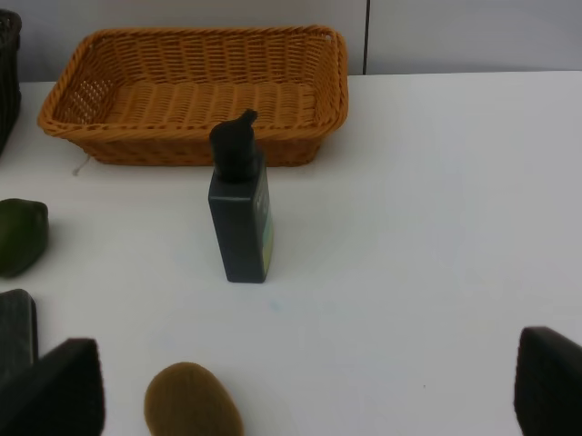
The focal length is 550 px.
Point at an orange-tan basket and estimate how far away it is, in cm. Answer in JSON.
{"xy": [196, 94], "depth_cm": 66.6}
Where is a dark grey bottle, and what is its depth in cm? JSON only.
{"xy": [241, 211], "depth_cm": 38.7}
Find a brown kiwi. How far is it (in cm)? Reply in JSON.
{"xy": [193, 400], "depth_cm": 35.7}
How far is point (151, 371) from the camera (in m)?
0.413
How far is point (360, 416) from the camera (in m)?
0.381
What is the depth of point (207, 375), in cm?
37.7
